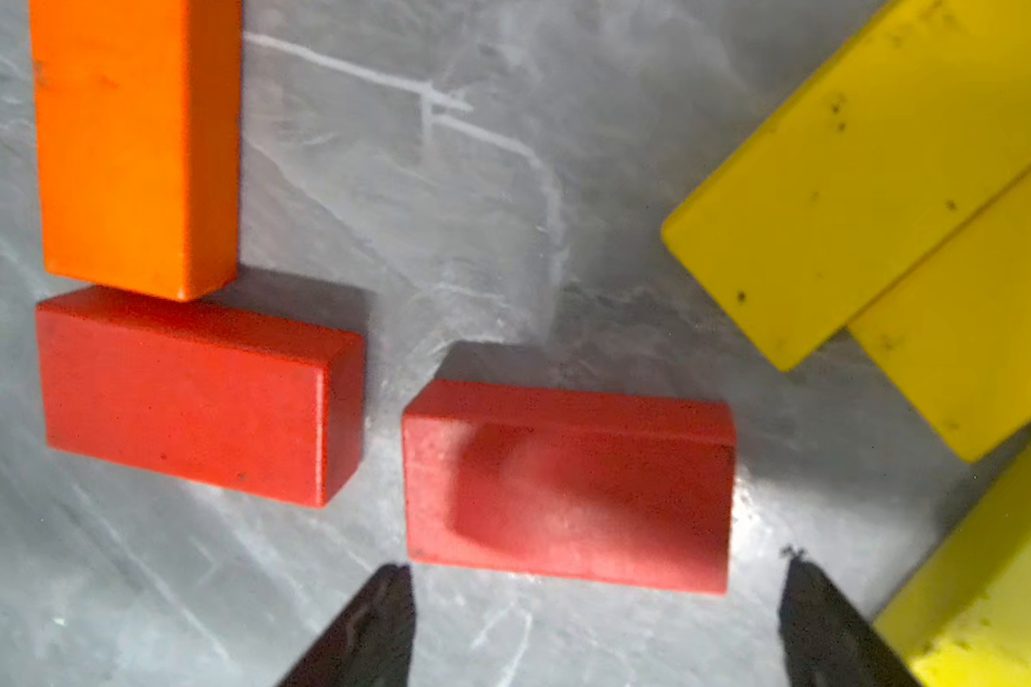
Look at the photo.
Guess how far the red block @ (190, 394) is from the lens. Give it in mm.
110
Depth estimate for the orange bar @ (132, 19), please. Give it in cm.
9.6
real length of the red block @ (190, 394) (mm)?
62
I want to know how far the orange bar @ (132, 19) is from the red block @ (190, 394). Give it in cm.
6.2
